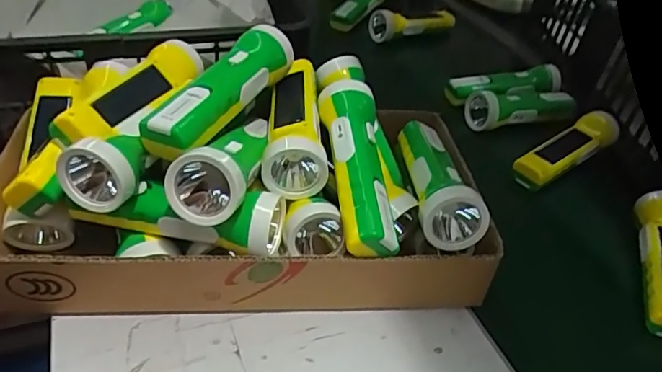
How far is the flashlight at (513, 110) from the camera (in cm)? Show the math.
Endpoints: (463, 114), (574, 99)
Physical size ≈ 15.0 cm
Apparent size = √((574 − 463)² + (114 − 99)²) = 112 px
Focal length ≈ 510 px
Distance from the camera = focal length × physical size / apparent size = 510 × 15.0 / 112 = 68.3 cm
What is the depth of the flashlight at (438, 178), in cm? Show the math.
Endpoints: (406, 124), (469, 248)
Physical size ≈ 12.7 cm
Apparent size = √((469 − 406)² + (248 − 124)²) = 139 px
Distance from the camera = focal length × physical size / apparent size = 510 × 12.7 / 139 = 46.6 cm
